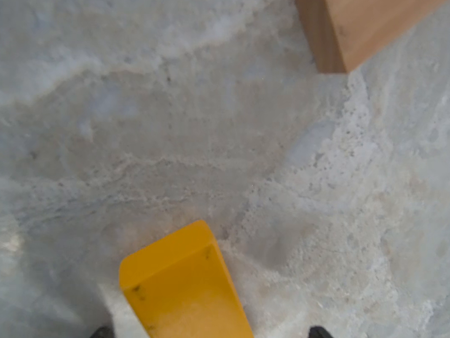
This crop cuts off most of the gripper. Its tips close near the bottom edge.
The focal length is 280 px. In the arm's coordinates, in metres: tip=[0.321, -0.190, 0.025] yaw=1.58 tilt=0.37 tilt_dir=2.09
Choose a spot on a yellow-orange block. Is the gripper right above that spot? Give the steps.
Yellow-orange block: pixel (190, 314)
Going straight down, the gripper lands at: (212, 337)
Gap right in the image ≈ -0.009 m
Gap up in the image ≈ 0.015 m
Image right, in the arm's axes = (cos(yaw), sin(yaw)) = (cos(1.58), sin(1.58)) = (-0.009, 1.000)
Image up, in the arm's axes = (-sin(yaw), cos(yaw)) = (-1.000, -0.009)
Move = gap right × image right + gap up × image up = -0.009 × (-0.009, 1.000) + 0.015 × (-1.000, -0.009) = (-0.015, -0.009) m
Target = tip + move = (0.321, -0.190) + (-0.015, -0.009) = (0.306, -0.199) m
Length of the move = √((-0.015)² + (-0.009)²) = 0.017 m
Lined up (within 0.02 m)? 0.017 < 0.02, so yes
